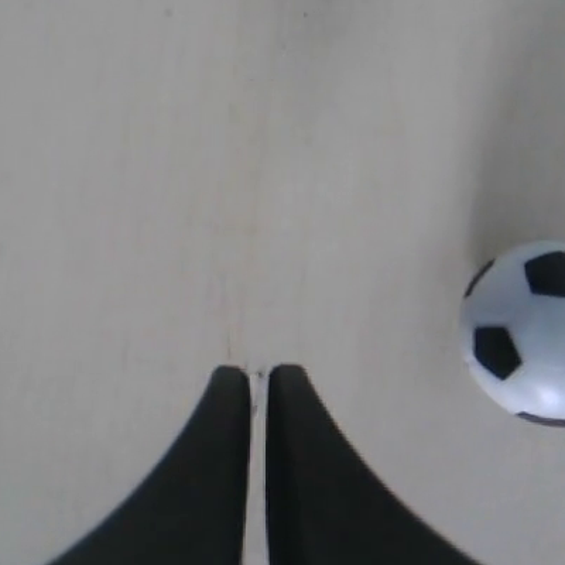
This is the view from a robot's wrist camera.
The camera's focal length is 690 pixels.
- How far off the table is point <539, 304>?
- It's 28 mm up.
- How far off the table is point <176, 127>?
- It's 0 mm up.
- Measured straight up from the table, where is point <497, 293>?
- It's 21 mm up.
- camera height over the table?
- The camera is at 144 mm.
